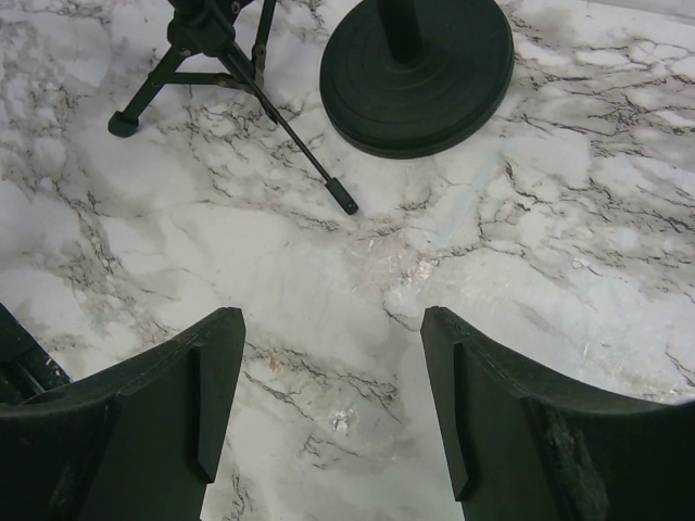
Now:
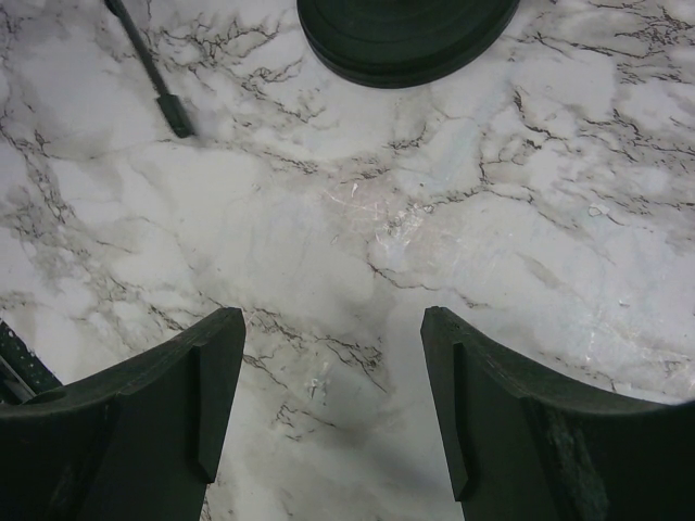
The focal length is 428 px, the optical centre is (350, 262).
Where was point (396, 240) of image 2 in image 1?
[408, 289]
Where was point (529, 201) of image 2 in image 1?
[521, 255]
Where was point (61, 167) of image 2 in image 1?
[110, 224]
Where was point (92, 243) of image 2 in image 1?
[137, 291]
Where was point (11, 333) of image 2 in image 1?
[59, 372]
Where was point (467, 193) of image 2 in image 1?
[468, 249]
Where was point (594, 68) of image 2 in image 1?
[572, 144]
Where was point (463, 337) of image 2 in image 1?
on the gripper
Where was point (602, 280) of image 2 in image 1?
[586, 323]
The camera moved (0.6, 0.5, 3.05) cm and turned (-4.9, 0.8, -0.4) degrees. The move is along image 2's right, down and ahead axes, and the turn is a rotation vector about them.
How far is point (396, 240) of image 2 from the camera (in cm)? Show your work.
Same point in image 1: (408, 289)
Lens distortion: small
Without the rotation = (408, 289) rotated by (4.9, -0.8, 0.4) degrees = (402, 253)
Parallax in y = 253 - 240 = 13 px
Pixels from centre = 253 - 262 = -9 px
Depth = (focal length * move down - pixels from centre * move ahead) / parallax = (428 * 0.5 - (-9) * 3.05) / 13 = (214 - (-27.45)) / 13 = 241.45 / 13 = 18.6 cm
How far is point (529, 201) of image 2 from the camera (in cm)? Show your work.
Same point in image 1: (521, 255)
Lens distortion: small
Without the rotation = (521, 255) rotated by (4.9, -0.8, 0.4) degrees = (515, 220)
Parallax in y = 220 - 201 = 19 px
Pixels from centre = 220 - 262 = -42 px
Depth = (focal length * move down - pixels from centre * move ahead) / parallax = (428 * 0.5 - (-42) * 3.05) / 19 = (214 - (-128.1)) / 19 = 342.1 / 19 = 18.0 cm
